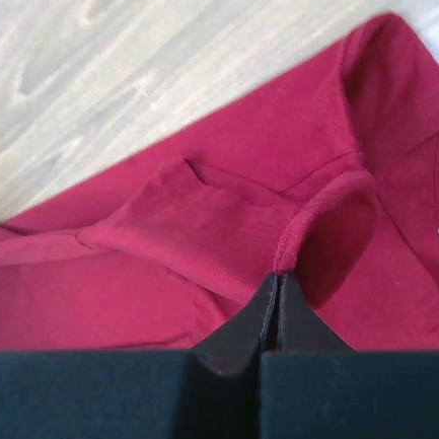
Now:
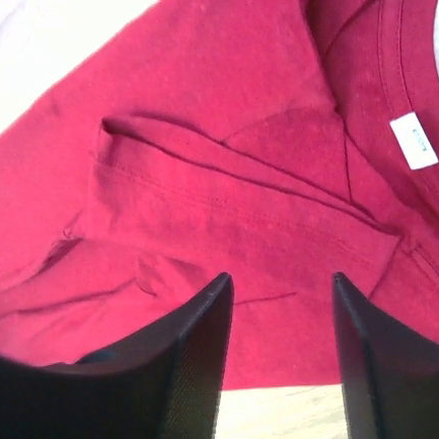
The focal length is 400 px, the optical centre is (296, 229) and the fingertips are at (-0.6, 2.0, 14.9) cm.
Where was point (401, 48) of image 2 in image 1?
out of view
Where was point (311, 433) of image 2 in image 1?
out of view
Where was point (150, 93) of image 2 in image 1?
[222, 154]
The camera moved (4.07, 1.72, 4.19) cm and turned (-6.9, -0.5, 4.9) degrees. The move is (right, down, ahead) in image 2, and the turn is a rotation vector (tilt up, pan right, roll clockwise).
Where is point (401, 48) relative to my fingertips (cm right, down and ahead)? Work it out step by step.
In image 1: out of view, so can't triangulate
Depth ≈ 18.4 cm
Right of the camera = (x − centre x) × depth ÷ focal length = (401 − 296) × 18.4 ÷ 400 = 4.8 cm
Down from the camera = (y − centre y) × depth ÷ focal length = (48 − 229) × 18.4 ÷ 400 = -8.3 cm
Offset = (right, down, depth) − fingertips = (4.8, -8.3, 18.4) − (-0.6, 2.0, 14.9) = (5.4, -10.3, 3.5) cm
Between the fingers? no
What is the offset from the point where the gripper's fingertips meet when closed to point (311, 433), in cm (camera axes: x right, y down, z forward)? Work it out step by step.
In image 1: out of view, so can't triangulate
Depth ≈ 30.2 cm
Right of the camera ≈ 1.1 cm
Down from the camera ≈ 15.6 cm
Offset = (right, down, depth) − fingertips = (1.1, 15.6, 30.2) − (-0.6, 2.0, 14.9) = (1.7, 13.6, 15.3) cm
Between the fingers? no
